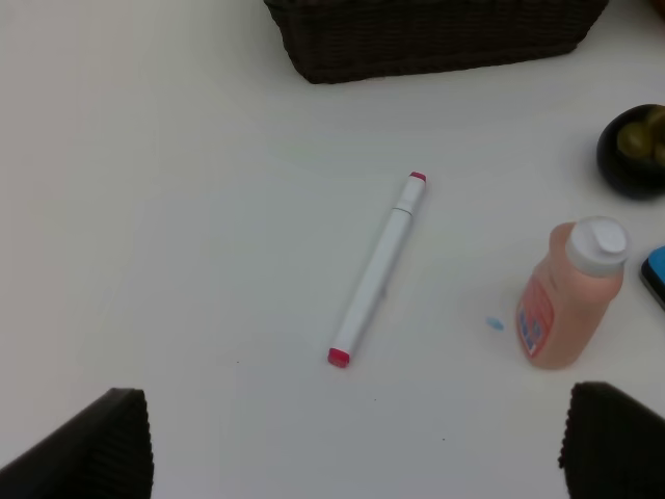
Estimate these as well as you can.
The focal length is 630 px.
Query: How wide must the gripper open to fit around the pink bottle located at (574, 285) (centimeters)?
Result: Something like 4.1 centimeters.
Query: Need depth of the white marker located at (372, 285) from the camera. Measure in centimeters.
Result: It's 38.8 centimeters away.
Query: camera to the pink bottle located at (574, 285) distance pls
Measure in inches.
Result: Roughly 12.2 inches.
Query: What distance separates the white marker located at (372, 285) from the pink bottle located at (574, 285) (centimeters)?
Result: Looks like 12.1 centimeters.
